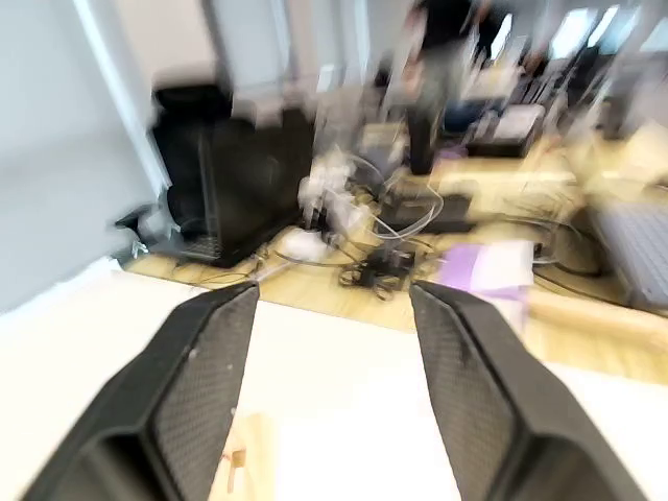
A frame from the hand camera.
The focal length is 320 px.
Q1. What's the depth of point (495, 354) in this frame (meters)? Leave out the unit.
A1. 0.060

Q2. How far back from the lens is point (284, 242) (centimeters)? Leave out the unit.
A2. 66.2

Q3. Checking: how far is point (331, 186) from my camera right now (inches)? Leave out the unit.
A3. 24.5

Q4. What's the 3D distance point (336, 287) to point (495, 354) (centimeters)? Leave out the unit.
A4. 46.2

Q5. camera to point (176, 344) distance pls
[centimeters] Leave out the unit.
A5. 6.3

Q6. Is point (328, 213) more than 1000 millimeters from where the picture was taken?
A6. No

